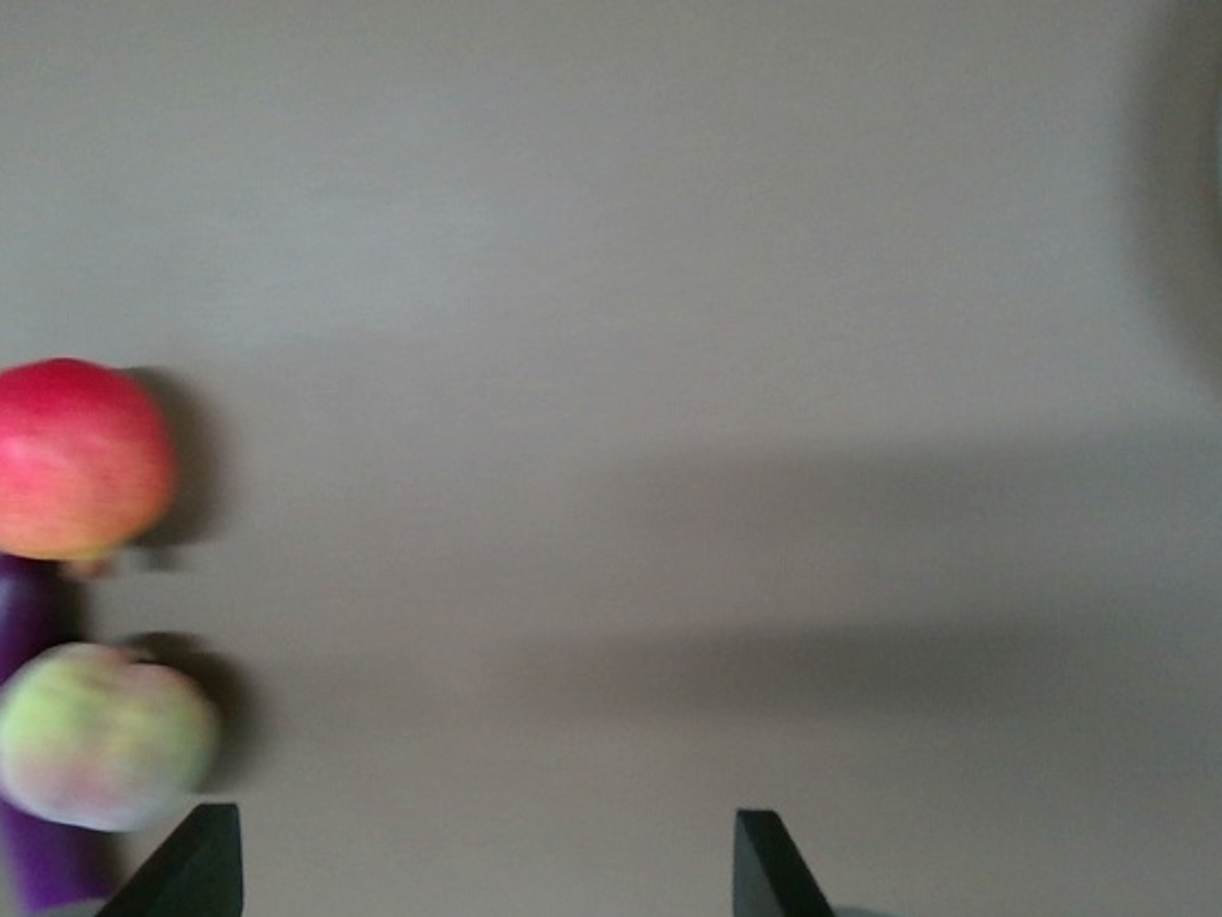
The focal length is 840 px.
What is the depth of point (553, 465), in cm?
34.3
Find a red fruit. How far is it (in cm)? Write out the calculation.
Position in the image: (57, 460)
Edges: (58, 358), (58, 558)
Size in pixels = 558 - 358 = 200 px
Physical size ≈ 7.6 cm
Distance = focal length * physical size / size in pixels = 840 * 7.6 / 200 = 31.9 cm
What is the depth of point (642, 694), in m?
0.36
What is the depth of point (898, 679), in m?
0.34
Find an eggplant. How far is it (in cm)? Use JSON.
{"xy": [61, 866], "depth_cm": 37.7}
